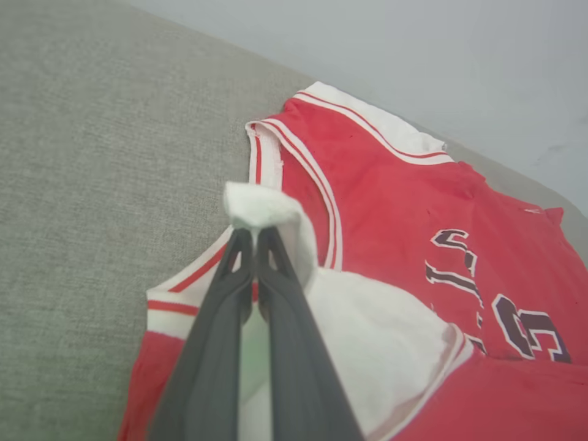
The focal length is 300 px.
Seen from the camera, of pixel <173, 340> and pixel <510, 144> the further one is pixel <510, 144>.
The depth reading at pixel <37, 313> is ten centimetres.
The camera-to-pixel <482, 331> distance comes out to twenty-one centimetres.
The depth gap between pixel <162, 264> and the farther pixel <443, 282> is seven centimetres.
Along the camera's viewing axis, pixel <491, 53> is fifty centimetres out.
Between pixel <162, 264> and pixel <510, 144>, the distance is seventy-six centimetres.
